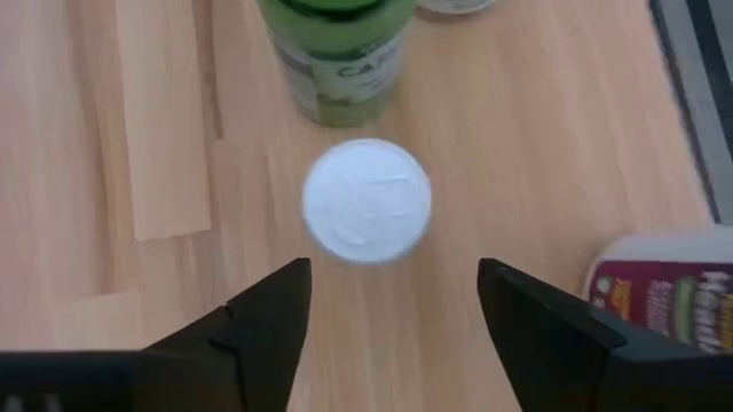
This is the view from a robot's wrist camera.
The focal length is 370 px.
Operator question: how far should I jog the arm left/right and up/down to center on the white-capped bottle at (367, 200)? Roughly is fine. Answer in a sentence. Answer: Move the gripper 10 millimetres left and 24 millimetres up.
Operator question: how far should I jog the arm left/right and up/down to center on the magenta-labelled bottle at (663, 280)? Roughly is fine. Answer in a sentence. Answer: Move the gripper 91 millimetres right and 11 millimetres down.
Operator question: how far should I jog the arm left/right and up/down to center on the green bottle at (338, 52)? Roughly is fine. Answer in a sentence. Answer: Move the gripper 18 millimetres left and 60 millimetres up.
What is the distance between the camera and the magenta-labelled bottle at (663, 280)? Roughly is fine. Tell me briefly. Answer: Somewhere near 124 millimetres.
Tell me how much farther the gripper must advance to line up with the green bottle at (338, 52). Roughly is fine. Tell me briefly. Answer: Around 16 millimetres to go.
